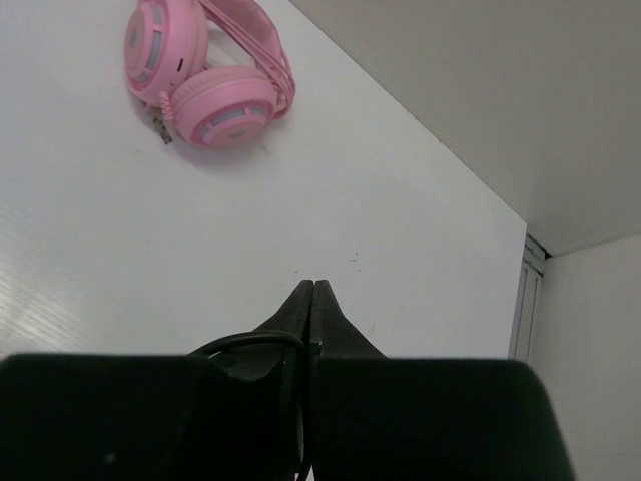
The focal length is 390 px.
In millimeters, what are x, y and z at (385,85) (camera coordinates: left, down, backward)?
(-88, -239, -618)

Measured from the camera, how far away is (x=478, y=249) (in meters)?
0.625

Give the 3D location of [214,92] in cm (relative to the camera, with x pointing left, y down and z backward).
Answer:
(10.1, -12.8, -34.5)

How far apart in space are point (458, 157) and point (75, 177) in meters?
0.558

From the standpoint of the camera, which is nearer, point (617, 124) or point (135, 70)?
point (135, 70)

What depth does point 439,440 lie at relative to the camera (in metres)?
0.029

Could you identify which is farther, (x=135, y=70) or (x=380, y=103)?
(x=380, y=103)

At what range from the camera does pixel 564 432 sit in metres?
0.549

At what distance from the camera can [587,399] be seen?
0.552 meters

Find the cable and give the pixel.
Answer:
[240,342]

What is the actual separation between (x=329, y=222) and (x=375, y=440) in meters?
0.456

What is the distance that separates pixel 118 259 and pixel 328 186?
255mm

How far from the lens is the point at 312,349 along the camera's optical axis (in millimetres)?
82

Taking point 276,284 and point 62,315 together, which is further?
point 276,284

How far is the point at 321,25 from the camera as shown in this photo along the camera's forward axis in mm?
583

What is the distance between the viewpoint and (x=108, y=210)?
35.7 cm

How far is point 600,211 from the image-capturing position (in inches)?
25.24

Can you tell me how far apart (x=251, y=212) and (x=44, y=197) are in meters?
0.188
